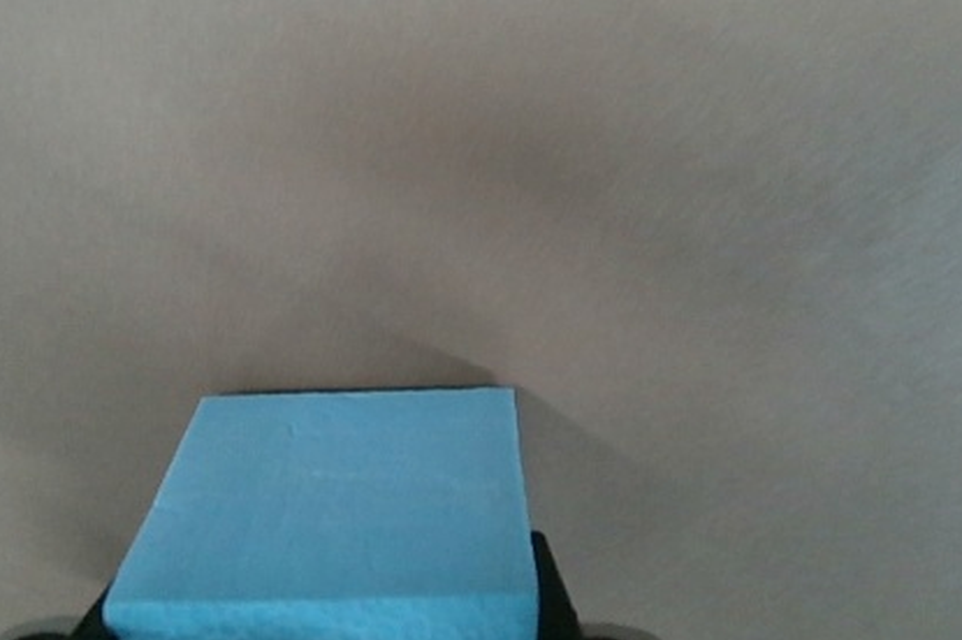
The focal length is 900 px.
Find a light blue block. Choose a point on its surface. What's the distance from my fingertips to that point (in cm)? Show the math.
Where the fingertips would meet: at (345, 604), depth ~ 16.4 cm
Light blue block: at (325, 597), depth ~ 12.2 cm
Ahead = object depth - fingertip depth = 12.2 - 16.4 = -4.2 cm
Right of the fingertips ~ 0.0 cm
Down from the fingertips ~ -1.7 cm
Total distance = sqrt(ahead**2 + right**2 + down**2) = sqrt((-4.2)**2 + 0.0**2 + (-1.7)**2) = 4.5 cm
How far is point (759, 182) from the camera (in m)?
0.159
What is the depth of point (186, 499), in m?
0.143
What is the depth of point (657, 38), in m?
0.153
